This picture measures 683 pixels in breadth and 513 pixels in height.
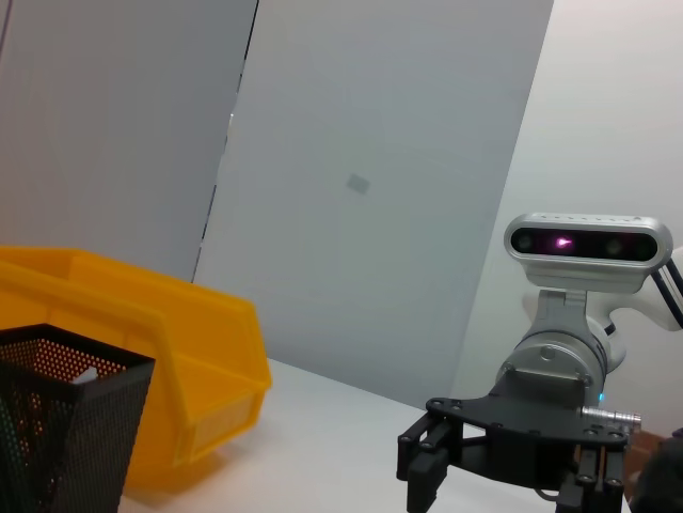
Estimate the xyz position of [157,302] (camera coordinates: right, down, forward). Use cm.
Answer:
(-15.2, 3.7, 56.1)

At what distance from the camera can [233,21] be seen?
0.892m

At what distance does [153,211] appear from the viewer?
0.811 meters

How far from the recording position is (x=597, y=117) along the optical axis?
8.035ft

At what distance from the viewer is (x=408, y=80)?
917 mm

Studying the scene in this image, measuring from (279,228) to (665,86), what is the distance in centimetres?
205.5

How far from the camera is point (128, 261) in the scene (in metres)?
0.786

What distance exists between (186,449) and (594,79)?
2422mm

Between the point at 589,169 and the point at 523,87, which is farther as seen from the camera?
the point at 589,169

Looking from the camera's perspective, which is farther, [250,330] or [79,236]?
[79,236]

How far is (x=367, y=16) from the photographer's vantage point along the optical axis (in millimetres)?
921

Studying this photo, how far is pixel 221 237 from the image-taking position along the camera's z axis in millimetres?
941

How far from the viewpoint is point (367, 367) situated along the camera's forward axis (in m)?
0.925

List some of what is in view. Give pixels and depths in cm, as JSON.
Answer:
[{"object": "pen holder", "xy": [67, 429], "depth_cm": 28.7}]

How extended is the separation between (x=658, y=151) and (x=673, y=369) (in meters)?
0.909

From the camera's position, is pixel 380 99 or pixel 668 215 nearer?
pixel 380 99

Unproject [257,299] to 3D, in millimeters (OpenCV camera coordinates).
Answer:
(-111, 58, 937)

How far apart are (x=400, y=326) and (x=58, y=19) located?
0.567 m
